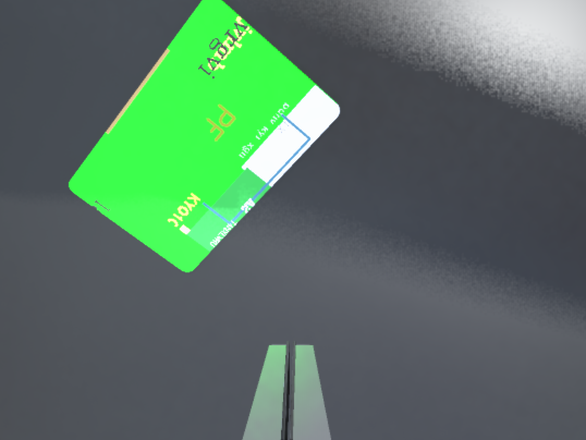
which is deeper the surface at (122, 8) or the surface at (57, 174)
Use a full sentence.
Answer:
Measured from the camera, the farther of the surface at (122, 8) and the surface at (57, 174) is the surface at (57, 174).
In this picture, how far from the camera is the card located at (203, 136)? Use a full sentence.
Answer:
Along the camera's viewing axis, the card located at (203, 136) is 18.8 cm out.
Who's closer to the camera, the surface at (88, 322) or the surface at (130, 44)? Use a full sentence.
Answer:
Between the surface at (88, 322) and the surface at (130, 44), the one more in the foreground is the surface at (130, 44).
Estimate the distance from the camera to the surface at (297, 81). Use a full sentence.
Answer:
In this image, the depth of the surface at (297, 81) is roughly 17.8 cm.
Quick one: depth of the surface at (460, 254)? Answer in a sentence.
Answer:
The distance from the camera to the surface at (460, 254) comes out to 20.3 cm.
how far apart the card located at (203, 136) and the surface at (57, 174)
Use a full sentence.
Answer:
distance from the card located at (203, 136) to the surface at (57, 174) is roughly 5.6 cm
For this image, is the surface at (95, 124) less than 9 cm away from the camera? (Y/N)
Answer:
N
